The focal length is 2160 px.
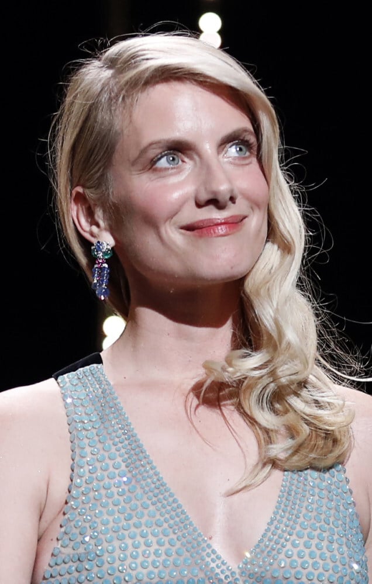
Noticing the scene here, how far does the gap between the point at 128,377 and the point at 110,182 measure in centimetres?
37

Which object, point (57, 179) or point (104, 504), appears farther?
point (57, 179)

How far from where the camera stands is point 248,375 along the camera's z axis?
399 cm

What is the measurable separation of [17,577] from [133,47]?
112 cm

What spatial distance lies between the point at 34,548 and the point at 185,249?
0.61 metres

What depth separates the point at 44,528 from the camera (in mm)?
3719

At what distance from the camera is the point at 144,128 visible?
3.97m

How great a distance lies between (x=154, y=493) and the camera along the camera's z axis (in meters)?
3.74

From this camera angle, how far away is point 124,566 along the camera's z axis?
11.7ft

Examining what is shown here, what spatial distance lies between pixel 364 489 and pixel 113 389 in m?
0.50

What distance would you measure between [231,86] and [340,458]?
0.74 meters

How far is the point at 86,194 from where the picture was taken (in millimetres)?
4234

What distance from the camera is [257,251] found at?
13.1 feet

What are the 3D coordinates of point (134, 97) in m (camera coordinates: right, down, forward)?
(-0.10, -0.36, 4.04)

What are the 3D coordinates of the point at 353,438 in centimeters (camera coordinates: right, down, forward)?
(31, 27, 401)

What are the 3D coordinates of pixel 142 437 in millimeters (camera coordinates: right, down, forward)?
(-79, 263, 3906)

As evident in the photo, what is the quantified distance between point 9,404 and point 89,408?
0.16 metres

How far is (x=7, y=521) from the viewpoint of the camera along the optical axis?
144 inches

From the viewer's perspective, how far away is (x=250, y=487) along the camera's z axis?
149 inches
